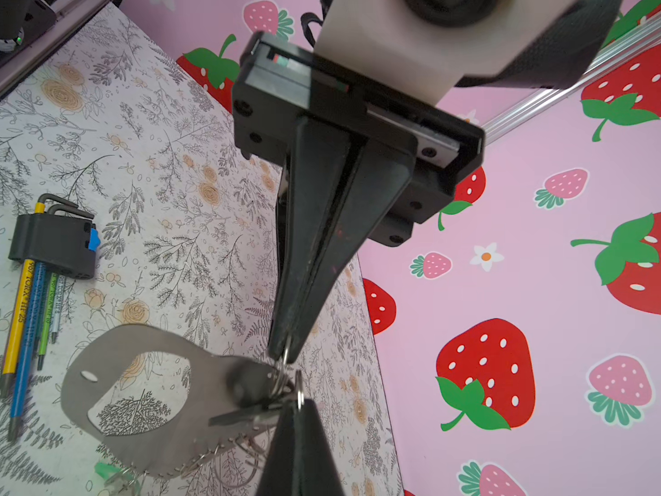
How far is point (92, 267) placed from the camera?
253 millimetres

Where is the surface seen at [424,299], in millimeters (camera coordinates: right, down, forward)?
(216, 113, 736)

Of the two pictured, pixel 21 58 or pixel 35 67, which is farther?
pixel 35 67

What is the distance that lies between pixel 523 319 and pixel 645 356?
0.153 meters

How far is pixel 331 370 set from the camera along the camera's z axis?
20.78 inches

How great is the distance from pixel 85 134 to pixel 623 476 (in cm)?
81.4

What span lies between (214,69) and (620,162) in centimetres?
82.3

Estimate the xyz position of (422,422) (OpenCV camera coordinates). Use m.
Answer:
(0.179, 0.325, 0.623)

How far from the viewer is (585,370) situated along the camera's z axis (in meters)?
0.530

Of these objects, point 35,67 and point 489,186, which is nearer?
point 35,67

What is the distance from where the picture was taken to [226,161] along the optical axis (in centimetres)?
53.7

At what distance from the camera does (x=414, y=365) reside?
2.236 ft

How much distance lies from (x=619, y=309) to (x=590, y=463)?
0.226 metres

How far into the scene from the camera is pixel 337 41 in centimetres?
10.7

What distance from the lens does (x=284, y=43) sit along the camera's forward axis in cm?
11.4

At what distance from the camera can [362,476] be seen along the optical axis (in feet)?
1.562
